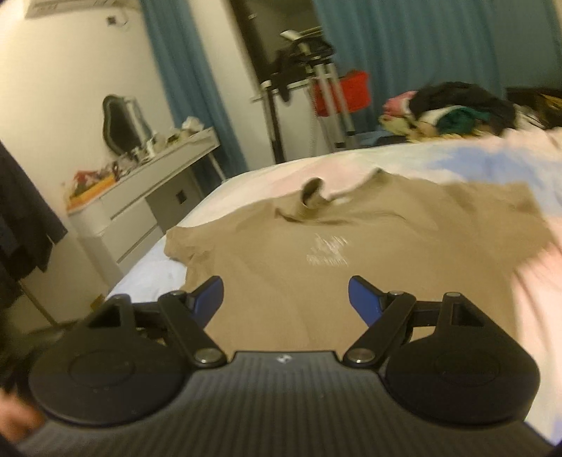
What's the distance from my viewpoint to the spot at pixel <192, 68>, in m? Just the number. 1.688
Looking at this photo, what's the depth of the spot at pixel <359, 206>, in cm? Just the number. 42.3
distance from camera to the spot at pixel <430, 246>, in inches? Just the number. 12.3
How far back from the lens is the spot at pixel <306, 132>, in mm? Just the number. 1789
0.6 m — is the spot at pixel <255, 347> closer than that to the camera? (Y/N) Y
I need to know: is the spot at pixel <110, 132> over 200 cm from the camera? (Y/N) N
